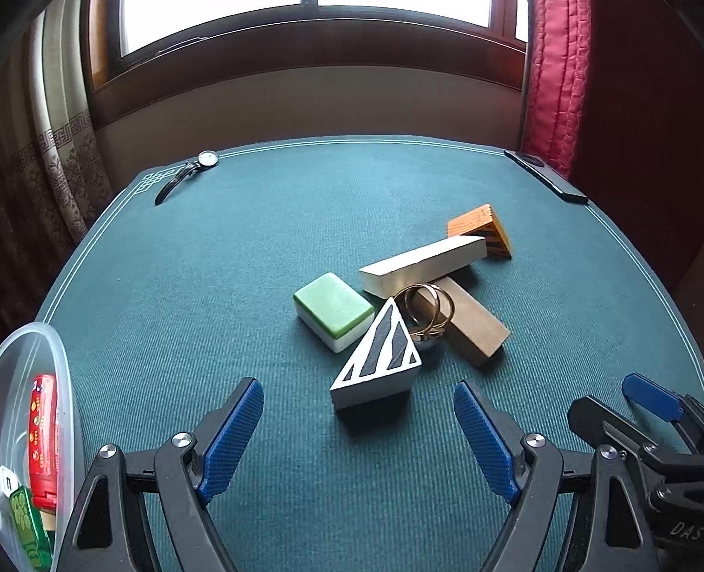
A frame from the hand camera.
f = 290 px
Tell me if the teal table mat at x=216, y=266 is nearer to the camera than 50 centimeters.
Yes
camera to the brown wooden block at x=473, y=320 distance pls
About 15.4 centimeters.
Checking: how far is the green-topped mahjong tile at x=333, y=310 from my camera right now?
I'd say 15.2 centimeters.
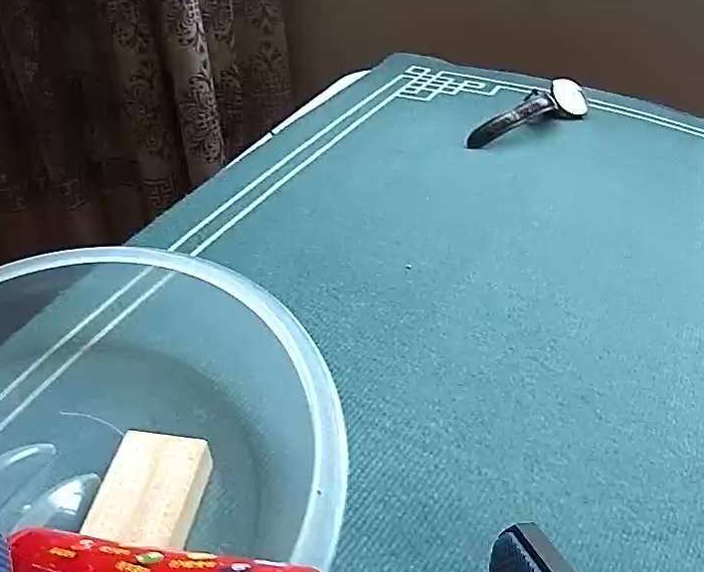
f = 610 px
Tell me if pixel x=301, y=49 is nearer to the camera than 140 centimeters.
Yes
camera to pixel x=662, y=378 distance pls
About 22.6 centimeters.
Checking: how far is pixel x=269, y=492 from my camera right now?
I'd say 19.1 centimeters.
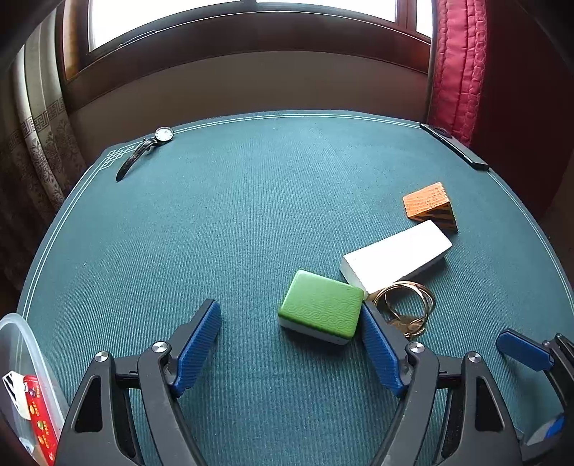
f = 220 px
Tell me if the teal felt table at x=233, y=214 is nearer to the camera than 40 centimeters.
Yes
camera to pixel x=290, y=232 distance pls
About 16.0 centimeters.
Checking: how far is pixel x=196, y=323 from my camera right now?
I'd say 9.0 centimeters.
